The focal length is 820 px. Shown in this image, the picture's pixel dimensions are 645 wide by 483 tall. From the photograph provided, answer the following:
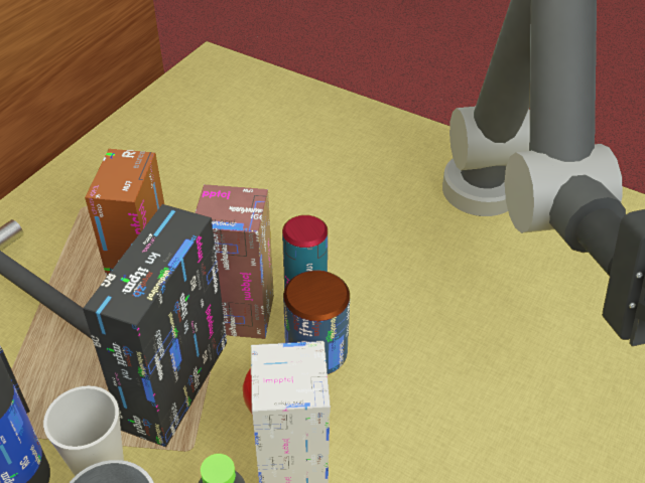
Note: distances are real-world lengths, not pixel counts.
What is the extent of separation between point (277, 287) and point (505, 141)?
0.351m

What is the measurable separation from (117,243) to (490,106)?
489 millimetres

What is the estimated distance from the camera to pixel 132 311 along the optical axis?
75.3cm

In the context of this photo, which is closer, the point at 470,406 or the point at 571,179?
the point at 571,179

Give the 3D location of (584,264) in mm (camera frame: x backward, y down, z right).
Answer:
(-1091, 30, 343)

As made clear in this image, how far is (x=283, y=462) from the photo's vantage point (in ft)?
2.526

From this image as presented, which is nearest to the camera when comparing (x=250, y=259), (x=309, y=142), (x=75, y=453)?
(x=75, y=453)

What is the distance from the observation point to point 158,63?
5.175ft

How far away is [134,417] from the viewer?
2.854 feet

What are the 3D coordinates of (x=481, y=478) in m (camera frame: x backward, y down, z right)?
(-0.872, 0.250, 0.167)

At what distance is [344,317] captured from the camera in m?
0.905

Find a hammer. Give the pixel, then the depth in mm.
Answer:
(15,274), 1037 mm

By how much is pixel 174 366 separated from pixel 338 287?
0.649 feet

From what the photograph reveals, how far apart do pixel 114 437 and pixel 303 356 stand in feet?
0.710

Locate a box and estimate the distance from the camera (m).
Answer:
(290, 412), 0.710 m

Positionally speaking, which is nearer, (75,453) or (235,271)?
(75,453)

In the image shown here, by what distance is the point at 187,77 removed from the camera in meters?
1.388

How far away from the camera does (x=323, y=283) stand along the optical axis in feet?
3.008

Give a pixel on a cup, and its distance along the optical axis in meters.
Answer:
(84, 427), 0.859 meters

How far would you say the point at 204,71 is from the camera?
140.1 centimetres
